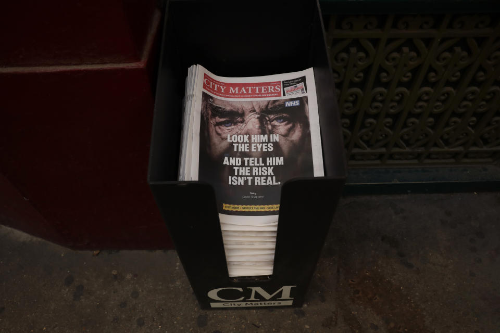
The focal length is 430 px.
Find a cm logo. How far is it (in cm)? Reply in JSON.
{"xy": [249, 293], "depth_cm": 116.5}
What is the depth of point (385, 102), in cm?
136.7
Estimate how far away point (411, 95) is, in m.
1.349
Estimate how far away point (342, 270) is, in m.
1.428
